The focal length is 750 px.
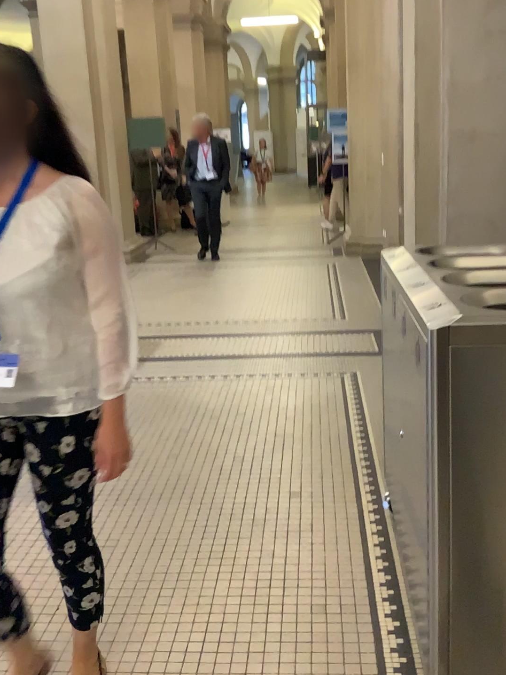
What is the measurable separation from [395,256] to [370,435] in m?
1.16

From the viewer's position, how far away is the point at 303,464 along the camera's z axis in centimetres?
337

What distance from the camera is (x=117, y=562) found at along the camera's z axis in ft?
8.66

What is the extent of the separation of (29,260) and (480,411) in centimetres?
104

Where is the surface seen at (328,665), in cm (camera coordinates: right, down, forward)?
(21, 89, 209)

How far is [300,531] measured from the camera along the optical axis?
9.16 feet

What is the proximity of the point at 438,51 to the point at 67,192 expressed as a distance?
11.5 ft

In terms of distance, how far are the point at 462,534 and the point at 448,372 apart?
38cm

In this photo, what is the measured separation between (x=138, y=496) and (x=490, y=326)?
1.99 meters

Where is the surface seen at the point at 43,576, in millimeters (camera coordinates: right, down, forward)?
(-556, 633, 2038)

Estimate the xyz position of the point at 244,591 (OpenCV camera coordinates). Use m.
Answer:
(-0.03, 0.81, 2.46)

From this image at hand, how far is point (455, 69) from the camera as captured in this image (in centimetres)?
442

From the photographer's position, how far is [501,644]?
1.77m

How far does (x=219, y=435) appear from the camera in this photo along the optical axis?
3.76 meters

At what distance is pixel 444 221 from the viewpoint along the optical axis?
4.72 m

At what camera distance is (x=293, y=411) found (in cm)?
401

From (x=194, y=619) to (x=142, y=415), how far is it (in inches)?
75.2

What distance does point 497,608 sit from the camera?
69.4 inches
